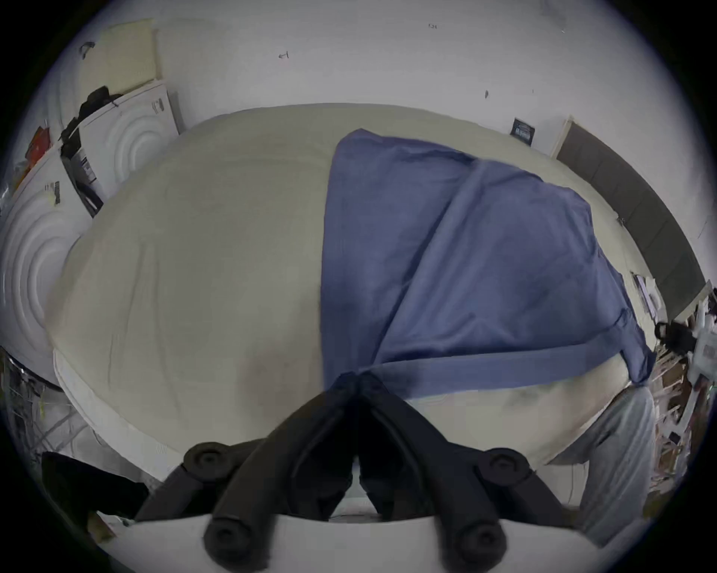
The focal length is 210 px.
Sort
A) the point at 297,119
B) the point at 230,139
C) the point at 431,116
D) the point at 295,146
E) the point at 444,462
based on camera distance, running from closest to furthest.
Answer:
the point at 444,462 < the point at 295,146 < the point at 230,139 < the point at 297,119 < the point at 431,116

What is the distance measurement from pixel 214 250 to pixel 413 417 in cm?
21.1

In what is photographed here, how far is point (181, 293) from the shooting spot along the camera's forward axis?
14.7cm

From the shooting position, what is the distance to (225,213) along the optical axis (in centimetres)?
20.3

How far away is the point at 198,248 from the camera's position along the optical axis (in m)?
0.174

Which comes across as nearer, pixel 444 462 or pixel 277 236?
pixel 444 462

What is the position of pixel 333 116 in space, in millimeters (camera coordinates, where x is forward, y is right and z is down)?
(464, -73, -478)

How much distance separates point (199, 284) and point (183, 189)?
0.766ft

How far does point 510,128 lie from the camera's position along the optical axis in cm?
75.2

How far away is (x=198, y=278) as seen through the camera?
15.6cm

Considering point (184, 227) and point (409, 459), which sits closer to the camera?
point (409, 459)

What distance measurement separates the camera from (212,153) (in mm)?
326

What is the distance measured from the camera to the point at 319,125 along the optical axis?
1.315 feet

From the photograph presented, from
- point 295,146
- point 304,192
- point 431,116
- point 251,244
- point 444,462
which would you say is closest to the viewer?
point 444,462

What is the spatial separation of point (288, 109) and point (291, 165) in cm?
63.1

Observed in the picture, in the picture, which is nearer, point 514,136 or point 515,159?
point 515,159

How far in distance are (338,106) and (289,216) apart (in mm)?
769

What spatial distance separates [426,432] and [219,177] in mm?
383

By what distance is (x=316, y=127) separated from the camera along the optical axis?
1.271ft

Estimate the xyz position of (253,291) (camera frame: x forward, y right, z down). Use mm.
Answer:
(154, -83, 3)

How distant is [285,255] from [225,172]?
23.5 cm

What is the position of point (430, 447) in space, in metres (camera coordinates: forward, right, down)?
(0.053, 0.023, 0.052)

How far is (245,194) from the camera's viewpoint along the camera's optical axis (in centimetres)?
22.2
